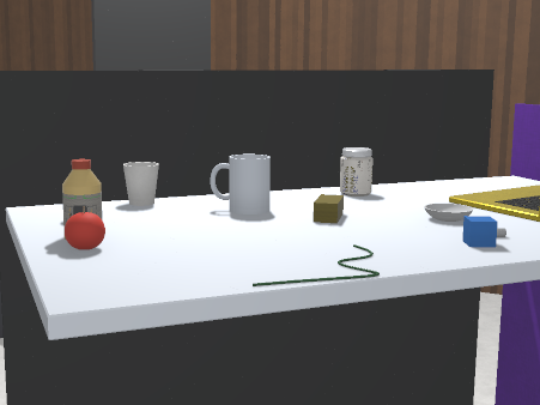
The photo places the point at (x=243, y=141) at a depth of 1.74 metres.
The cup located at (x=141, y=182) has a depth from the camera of 1.46 metres.
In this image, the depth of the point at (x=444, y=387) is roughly 2.10 metres.
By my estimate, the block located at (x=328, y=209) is 1.33 metres from the camera.
